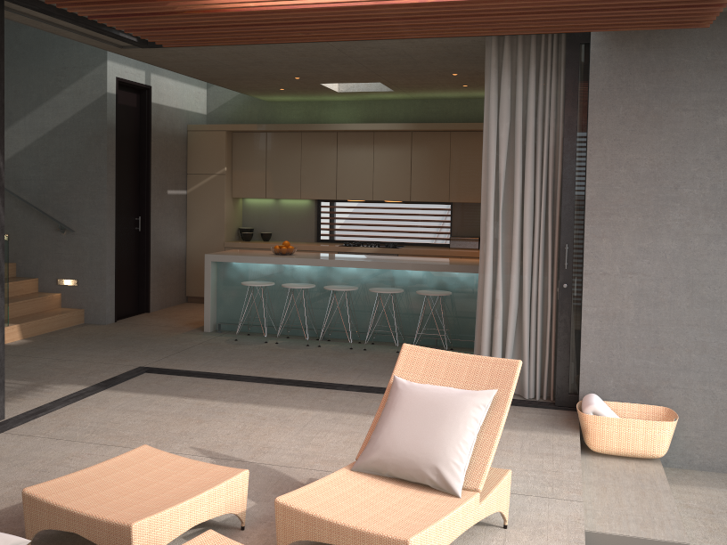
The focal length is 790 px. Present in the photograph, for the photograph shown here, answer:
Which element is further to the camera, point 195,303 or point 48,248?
point 195,303

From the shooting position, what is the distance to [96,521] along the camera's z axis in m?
3.34

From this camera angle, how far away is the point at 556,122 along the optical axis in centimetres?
626

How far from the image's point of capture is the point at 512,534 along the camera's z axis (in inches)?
155

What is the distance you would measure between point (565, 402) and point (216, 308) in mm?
4481

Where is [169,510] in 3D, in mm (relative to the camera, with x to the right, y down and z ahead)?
(-832, 1021, 3421)

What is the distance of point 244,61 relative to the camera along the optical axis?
25.9ft

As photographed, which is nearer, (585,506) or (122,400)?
(585,506)

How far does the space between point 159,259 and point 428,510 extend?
7.79m

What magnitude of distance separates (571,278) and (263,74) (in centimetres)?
441

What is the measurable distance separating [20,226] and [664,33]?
761cm

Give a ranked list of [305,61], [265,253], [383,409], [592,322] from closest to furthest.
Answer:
[383,409], [592,322], [305,61], [265,253]

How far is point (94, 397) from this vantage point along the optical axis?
6.24 m

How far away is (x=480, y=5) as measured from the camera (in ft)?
15.3

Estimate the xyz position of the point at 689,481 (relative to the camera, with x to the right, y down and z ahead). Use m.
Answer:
(2.26, 1.44, 5.61)

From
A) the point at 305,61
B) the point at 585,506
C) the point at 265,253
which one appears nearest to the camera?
the point at 585,506

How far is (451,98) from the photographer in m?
10.7

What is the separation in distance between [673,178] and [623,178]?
34cm

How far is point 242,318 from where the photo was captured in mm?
8665

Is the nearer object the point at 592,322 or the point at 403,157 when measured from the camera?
the point at 592,322

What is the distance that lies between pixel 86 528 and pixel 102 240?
6.42m

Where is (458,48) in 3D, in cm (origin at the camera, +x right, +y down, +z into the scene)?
(85, -201, 700)

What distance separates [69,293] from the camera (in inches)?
374
